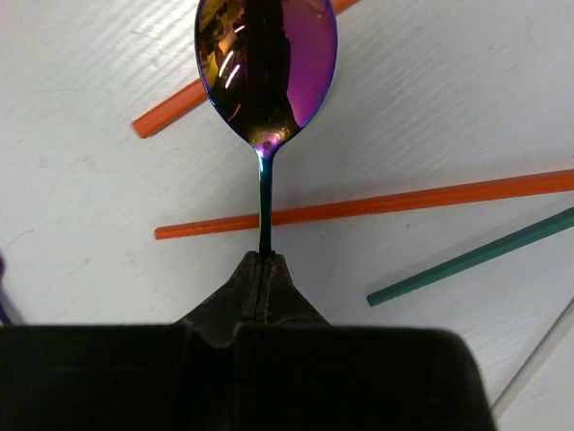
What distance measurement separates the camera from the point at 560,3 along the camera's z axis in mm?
120

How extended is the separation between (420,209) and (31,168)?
0.494 ft

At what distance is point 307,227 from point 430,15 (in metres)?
0.084

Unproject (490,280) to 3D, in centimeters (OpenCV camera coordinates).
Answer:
(8.9, 2.8, 16.5)

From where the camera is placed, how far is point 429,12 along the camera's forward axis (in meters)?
0.121

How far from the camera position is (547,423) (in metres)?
0.205

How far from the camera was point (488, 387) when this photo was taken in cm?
19.3

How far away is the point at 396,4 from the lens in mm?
120

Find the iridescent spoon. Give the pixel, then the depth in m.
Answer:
(266,62), 0.109 m

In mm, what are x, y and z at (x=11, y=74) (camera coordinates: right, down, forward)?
(-94, -48, 126)

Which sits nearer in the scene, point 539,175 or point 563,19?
point 563,19

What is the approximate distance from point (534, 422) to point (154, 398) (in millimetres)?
245

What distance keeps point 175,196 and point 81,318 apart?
0.260 ft

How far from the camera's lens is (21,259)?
0.157 meters

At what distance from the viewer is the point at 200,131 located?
0.444 ft

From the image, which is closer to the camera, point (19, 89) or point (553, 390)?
point (19, 89)

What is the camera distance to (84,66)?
125mm

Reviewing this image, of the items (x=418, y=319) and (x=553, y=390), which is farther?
(x=553, y=390)
